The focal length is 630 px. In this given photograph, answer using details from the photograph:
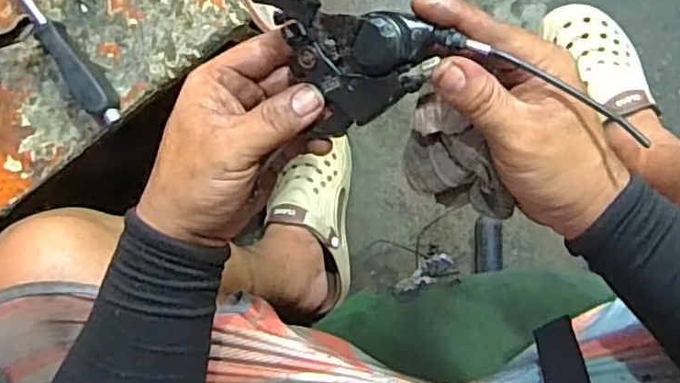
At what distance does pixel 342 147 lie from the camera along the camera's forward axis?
909mm

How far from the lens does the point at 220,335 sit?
47.9 cm

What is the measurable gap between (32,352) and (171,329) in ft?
0.38

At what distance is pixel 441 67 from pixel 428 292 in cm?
36.0

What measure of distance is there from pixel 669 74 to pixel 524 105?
633mm

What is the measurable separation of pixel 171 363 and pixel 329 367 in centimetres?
13.1

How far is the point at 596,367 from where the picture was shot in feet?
1.47

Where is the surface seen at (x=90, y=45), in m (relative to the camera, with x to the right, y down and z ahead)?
(-0.198, -0.116, 0.513)

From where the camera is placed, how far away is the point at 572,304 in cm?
58.3

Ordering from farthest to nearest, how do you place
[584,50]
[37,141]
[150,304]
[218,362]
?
[584,50], [37,141], [218,362], [150,304]

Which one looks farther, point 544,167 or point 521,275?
point 521,275

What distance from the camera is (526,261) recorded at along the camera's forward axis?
35.11 inches

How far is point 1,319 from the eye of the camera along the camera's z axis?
45.9cm

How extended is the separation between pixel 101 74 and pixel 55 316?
0.19 m

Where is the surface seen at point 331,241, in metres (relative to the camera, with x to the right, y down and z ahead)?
(-0.011, 0.070, 0.897)

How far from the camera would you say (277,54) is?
0.40 meters

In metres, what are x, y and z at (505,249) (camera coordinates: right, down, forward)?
(0.242, 0.085, 0.906)

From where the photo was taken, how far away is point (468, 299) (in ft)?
2.06

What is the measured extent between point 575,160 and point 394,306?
0.35 meters

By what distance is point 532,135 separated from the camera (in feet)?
1.09

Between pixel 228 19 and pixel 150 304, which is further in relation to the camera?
pixel 228 19

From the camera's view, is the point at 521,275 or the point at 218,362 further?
the point at 521,275

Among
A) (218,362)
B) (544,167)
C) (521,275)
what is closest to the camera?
(544,167)
